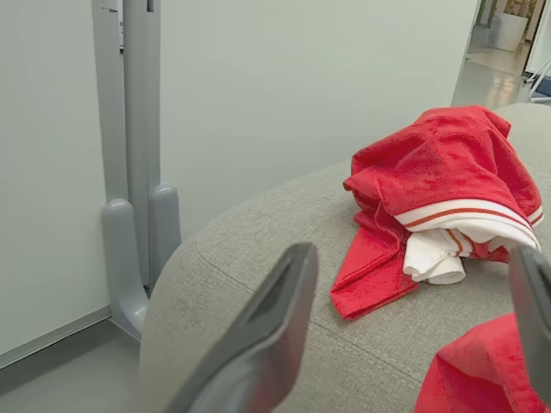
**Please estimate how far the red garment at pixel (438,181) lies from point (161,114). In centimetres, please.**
It comes to 43.7 cm.

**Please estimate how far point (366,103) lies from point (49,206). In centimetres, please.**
It comes to 64.0 cm.

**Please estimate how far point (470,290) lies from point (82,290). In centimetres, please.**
It comes to 52.1 cm.

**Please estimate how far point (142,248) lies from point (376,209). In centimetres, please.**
It comes to 41.3 cm.

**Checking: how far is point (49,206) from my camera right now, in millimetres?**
616 mm.

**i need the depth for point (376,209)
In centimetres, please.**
The depth is 41.1 cm.

